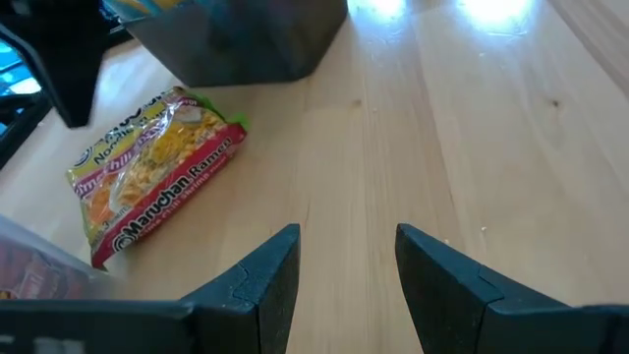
The distance between the camera and point <153, 298> comes out to 20.4 centimeters.
The distance between the camera and point <201, 230> comes out to 22.5 centimeters.
The distance between the camera and point <221, 71> comes out to 31.5 centimeters.
The distance between the camera and point <183, 204> comes out to 24.8 centimeters.
The distance between the camera and point <87, 215> comes out to 22.5 centimeters.
The distance between the camera and point <402, 130> comes out to 21.5 centimeters.
Measured in 3D, the distance from point <201, 230> to point <420, 183> is 15.1 centimeters.
From the lens, point <420, 183> is about 18.5 centimeters away.
